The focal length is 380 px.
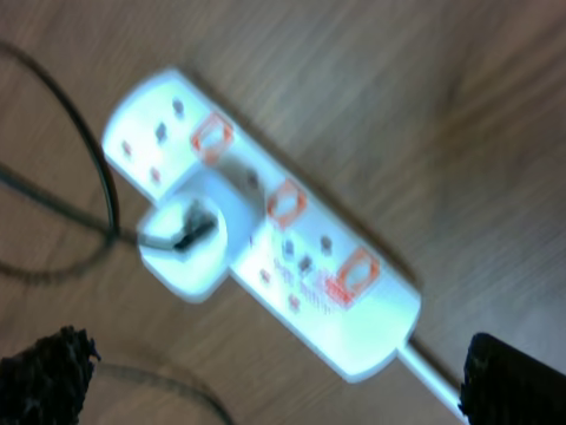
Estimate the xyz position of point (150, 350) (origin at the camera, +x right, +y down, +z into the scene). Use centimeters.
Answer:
(-10.0, 10.3, 28.6)

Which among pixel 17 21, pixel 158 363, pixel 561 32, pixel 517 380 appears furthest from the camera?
pixel 158 363

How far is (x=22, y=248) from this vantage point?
286mm

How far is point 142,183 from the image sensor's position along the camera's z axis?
220 millimetres

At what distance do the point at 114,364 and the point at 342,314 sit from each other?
0.20 m

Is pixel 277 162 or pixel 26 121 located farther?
pixel 26 121

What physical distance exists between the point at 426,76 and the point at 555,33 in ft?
0.20

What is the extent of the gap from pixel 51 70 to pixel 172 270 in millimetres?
156

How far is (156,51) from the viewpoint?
0.731 ft

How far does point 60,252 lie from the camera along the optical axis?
0.28 m

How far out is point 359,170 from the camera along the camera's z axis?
21.6cm

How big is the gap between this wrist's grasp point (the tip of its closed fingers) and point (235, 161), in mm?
129

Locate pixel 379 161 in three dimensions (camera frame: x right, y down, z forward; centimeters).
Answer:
(5.3, -2.9, 21.3)

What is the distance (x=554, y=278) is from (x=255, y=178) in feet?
0.57

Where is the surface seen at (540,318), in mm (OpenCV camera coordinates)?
(147, 60, 217)

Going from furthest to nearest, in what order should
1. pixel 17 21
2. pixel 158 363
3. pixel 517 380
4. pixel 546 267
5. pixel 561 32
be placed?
pixel 158 363 > pixel 17 21 > pixel 546 267 > pixel 561 32 > pixel 517 380

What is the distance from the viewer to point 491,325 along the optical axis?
0.22m

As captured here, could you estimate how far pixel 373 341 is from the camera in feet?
0.71

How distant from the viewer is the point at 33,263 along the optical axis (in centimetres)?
28.8

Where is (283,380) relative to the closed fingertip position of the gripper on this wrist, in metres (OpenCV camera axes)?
(0.001, 0.083, 0.173)

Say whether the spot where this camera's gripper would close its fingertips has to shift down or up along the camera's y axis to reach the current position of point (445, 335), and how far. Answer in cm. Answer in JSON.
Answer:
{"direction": "down", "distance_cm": 4.0}

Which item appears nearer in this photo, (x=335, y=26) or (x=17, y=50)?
(x=335, y=26)

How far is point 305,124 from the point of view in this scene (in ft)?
0.71

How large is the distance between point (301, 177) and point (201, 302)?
0.11 m

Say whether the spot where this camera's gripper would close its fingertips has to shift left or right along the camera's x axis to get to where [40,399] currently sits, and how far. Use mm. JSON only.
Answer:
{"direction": "left", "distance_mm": 48}

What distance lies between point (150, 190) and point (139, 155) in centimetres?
2.1

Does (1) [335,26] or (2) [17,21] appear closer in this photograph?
(1) [335,26]
